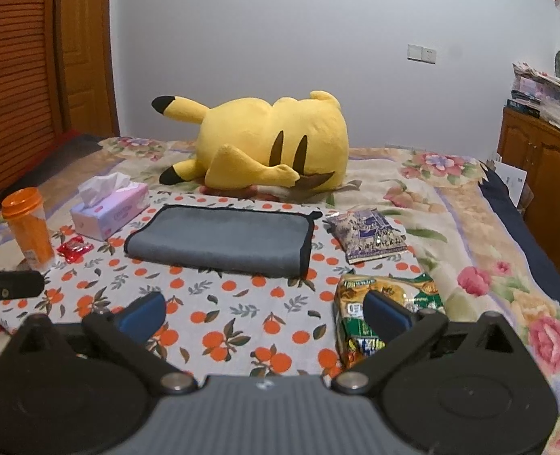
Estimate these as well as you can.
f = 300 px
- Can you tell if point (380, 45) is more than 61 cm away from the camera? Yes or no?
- yes
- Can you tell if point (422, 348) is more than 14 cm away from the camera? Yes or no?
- no
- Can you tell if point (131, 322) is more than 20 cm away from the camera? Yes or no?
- no
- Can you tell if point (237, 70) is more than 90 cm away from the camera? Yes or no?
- yes
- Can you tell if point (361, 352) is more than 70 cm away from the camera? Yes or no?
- no
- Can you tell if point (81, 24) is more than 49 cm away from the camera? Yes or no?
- yes
